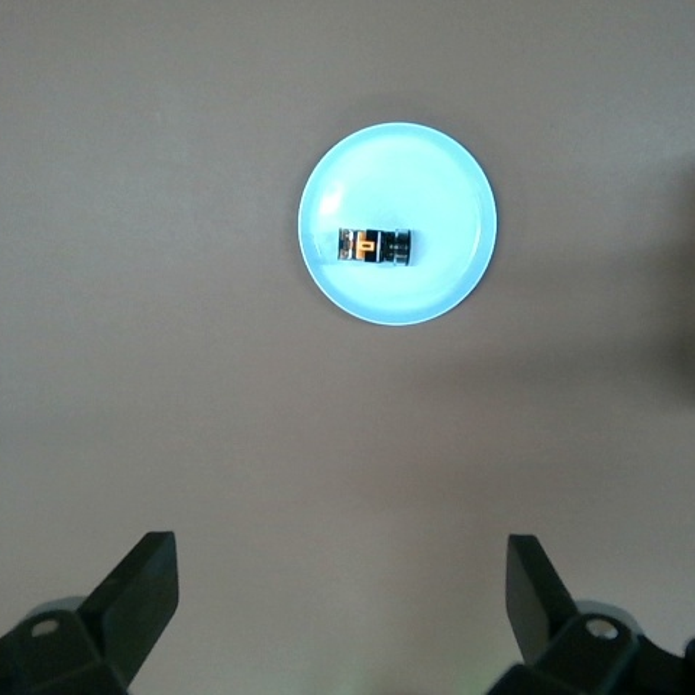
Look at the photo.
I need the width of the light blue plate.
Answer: 185 millimetres
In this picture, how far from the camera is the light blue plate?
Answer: 528 millimetres
